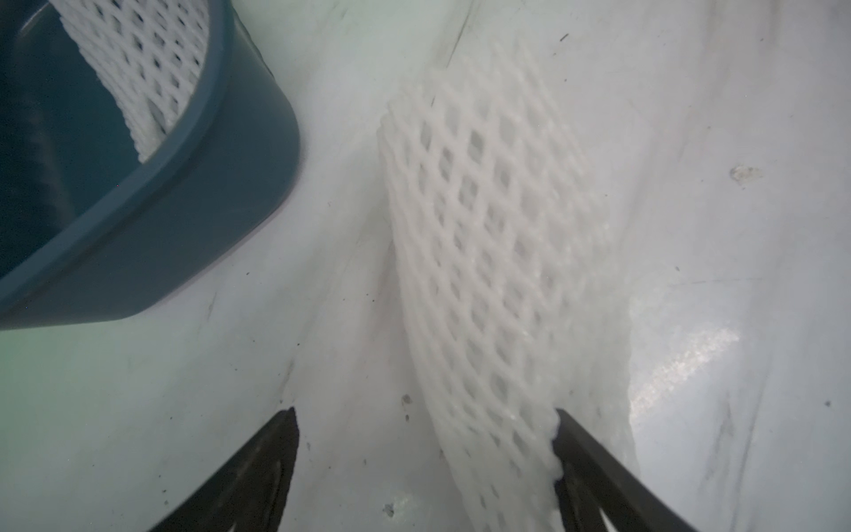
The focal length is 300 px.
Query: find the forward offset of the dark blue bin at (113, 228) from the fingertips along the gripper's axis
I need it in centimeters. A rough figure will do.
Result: 2 cm from the fingertips.
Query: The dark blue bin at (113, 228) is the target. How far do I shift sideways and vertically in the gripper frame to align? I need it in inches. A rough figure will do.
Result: Shift 4 in to the left and 2 in up.
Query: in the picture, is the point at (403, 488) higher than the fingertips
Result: No.
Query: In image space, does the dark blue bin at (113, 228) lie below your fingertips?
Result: No.
